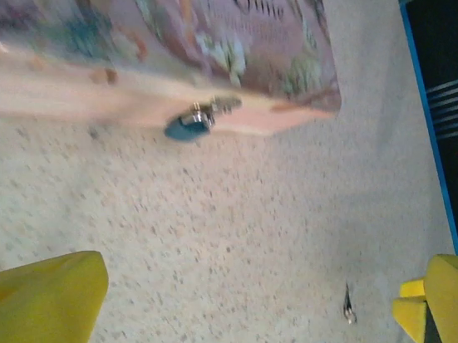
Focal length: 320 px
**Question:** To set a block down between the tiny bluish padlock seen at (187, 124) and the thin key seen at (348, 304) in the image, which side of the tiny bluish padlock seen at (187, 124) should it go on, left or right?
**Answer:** right

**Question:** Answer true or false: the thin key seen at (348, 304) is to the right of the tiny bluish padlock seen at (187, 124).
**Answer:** true

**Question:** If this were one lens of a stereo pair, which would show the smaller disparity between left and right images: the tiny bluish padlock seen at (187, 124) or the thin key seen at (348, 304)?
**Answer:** the thin key

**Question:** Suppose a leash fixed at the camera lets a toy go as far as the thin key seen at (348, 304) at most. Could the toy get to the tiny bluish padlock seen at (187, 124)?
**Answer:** yes

